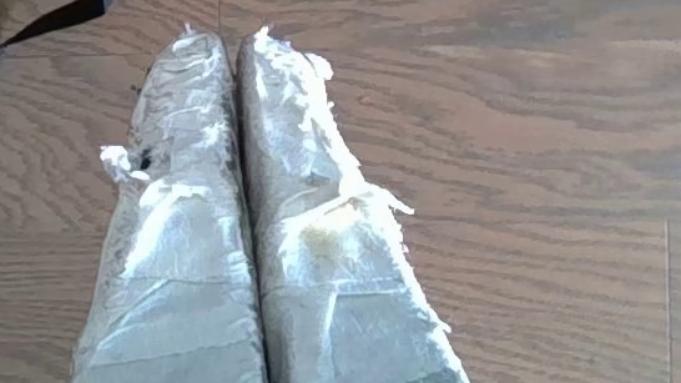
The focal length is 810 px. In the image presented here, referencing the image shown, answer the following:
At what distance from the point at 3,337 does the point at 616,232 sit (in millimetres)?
454

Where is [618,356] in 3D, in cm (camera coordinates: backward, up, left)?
(-64.5, -11.6, -19.3)

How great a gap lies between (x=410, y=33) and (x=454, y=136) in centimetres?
8.1

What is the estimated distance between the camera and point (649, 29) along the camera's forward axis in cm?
62.2

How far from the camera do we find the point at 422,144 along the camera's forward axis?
0.602 metres

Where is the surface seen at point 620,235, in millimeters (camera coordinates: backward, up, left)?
(-634, -29, -195)

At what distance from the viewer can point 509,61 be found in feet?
1.992

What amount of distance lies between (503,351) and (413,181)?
13.9 centimetres

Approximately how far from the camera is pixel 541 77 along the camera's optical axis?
2.009ft

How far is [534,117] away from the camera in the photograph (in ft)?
2.016

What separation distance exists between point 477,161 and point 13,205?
340mm

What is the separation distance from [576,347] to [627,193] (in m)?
0.117

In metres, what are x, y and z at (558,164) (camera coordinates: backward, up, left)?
(-0.621, 0.022, -0.151)

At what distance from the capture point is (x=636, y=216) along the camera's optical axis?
63.5 centimetres

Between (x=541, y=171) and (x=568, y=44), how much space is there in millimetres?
93

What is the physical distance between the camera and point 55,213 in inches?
22.31

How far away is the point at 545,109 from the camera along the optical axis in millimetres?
615

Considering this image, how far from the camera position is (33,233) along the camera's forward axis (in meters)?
0.565
